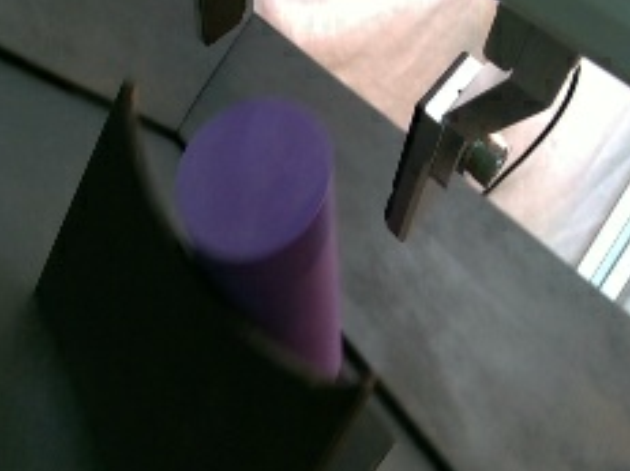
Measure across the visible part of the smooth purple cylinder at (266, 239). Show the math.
Real size ≈ 4.5 cm
Edges: (189, 244), (333, 236)
Apparent size = √((333 - 189)² + (244 - 236)²) = 144 px
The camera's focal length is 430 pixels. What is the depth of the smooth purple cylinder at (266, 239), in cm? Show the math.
Distance from the camera = focal length · real size / apparent size = 430 · 4.5 / 144 = 13.4 cm
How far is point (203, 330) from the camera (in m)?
0.124
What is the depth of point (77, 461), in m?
0.131
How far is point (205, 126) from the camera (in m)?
0.146
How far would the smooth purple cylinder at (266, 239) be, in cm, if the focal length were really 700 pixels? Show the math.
Distance from the camera = focal length · real size / apparent size = 700 · 4.5 / 144 = 21.9 cm
